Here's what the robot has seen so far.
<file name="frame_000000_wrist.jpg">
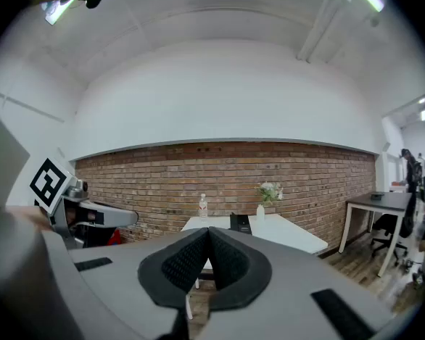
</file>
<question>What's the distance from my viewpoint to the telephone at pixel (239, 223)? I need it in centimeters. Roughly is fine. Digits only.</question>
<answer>62</answer>
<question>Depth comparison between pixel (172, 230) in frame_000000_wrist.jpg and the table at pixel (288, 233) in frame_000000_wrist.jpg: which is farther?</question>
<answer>pixel (172, 230) in frame_000000_wrist.jpg</answer>
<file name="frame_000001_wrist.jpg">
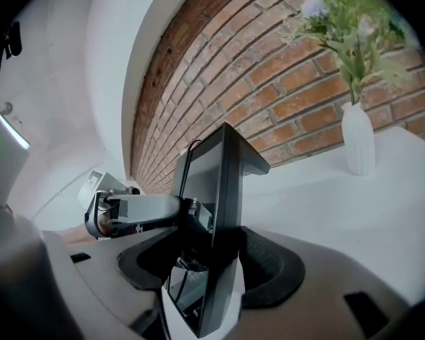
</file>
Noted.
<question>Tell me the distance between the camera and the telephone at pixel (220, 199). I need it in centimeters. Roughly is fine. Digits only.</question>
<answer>10</answer>
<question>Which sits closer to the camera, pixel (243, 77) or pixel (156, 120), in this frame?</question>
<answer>pixel (243, 77)</answer>
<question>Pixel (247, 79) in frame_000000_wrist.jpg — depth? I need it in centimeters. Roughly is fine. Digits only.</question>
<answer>93</answer>
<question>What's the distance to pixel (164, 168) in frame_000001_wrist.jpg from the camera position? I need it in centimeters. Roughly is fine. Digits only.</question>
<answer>87</answer>
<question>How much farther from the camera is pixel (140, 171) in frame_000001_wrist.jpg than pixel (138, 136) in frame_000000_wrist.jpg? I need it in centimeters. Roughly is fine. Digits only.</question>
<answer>51</answer>
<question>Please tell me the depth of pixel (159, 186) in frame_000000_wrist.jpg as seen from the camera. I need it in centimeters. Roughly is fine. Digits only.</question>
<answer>101</answer>
